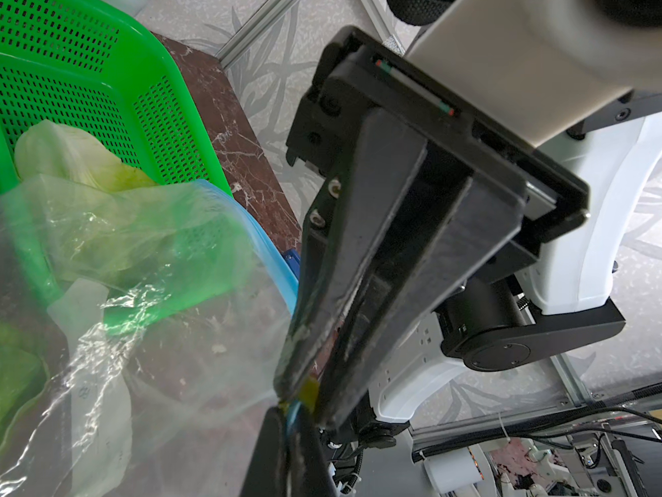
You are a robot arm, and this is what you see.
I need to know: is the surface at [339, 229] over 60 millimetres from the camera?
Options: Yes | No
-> Yes
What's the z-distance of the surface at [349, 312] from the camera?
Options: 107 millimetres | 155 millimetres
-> 107 millimetres
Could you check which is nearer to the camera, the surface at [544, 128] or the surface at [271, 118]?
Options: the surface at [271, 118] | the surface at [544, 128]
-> the surface at [544, 128]
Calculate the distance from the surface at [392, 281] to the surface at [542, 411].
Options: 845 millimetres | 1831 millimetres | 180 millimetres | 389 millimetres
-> 845 millimetres
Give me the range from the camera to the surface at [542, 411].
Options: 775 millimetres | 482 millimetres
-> 775 millimetres
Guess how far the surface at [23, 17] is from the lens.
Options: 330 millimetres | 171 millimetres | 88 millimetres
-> 330 millimetres
